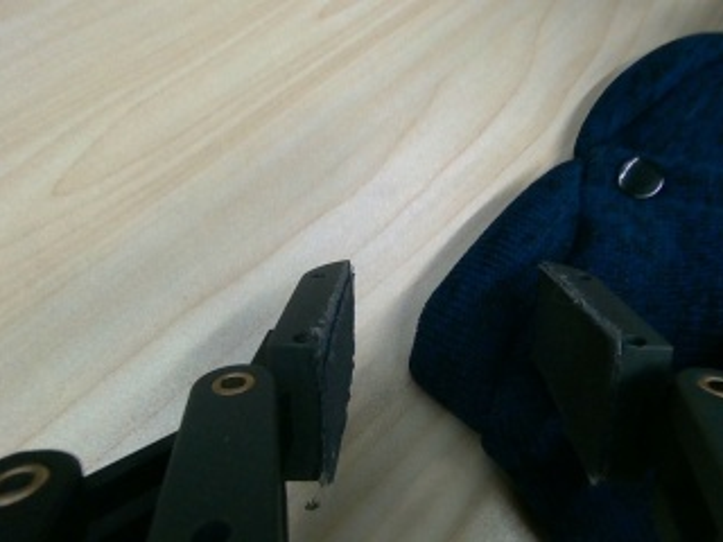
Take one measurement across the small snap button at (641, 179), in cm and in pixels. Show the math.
Real span ≈ 1.1 cm
Opposite edges: (619, 168), (660, 188)
Apparent span = √((660 - 619)² + (188 - 168)²) = 46 px
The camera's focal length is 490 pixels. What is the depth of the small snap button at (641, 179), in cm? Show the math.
Depth = focal length · real span / apparent span = 490 · 1.1 / 46 = 11.7 cm
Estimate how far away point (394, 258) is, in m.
0.135
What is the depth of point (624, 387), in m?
0.069
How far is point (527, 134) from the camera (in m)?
0.158
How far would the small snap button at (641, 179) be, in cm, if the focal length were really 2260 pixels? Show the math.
Depth = focal length · real span / apparent span = 2260 · 1.1 / 46 = 54.0 cm
